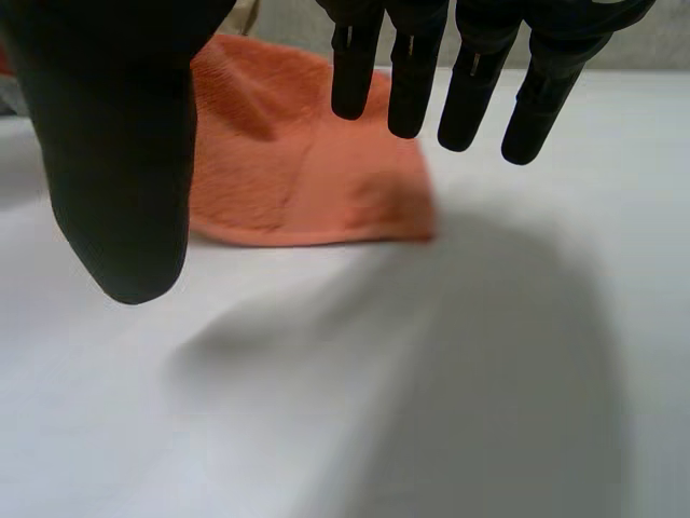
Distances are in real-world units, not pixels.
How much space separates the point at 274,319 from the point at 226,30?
38.5 cm

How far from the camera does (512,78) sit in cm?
50.4

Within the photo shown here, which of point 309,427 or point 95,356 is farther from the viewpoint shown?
point 95,356

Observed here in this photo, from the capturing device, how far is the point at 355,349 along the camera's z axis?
6.40 inches

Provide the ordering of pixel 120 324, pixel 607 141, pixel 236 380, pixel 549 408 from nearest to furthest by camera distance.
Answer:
pixel 549 408 < pixel 236 380 < pixel 120 324 < pixel 607 141

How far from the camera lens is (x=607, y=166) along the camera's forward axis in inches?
9.43

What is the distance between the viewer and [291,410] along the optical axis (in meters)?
0.145

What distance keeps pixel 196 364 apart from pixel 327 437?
0.060m

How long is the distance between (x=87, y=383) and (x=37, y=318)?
0.178 ft

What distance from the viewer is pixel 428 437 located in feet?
0.437

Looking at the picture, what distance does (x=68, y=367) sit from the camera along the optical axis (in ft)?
0.553

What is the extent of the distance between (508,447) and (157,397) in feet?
0.394

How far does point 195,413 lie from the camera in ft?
0.483

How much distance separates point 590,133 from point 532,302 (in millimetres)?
184

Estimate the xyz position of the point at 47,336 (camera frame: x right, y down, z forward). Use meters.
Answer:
(-0.127, 0.035, 0.182)

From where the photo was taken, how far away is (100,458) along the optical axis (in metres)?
0.137

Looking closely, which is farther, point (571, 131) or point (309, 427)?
point (571, 131)

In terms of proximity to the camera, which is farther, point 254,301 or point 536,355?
point 254,301

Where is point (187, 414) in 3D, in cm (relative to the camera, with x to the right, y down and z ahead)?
(-5.4, 5.6, 14.7)

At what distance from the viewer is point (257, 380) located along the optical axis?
0.156 m

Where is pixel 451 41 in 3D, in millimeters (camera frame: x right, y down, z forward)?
(161, -313, 617)

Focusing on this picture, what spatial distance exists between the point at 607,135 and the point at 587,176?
0.077 m

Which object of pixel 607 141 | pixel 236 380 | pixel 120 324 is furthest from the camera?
pixel 607 141
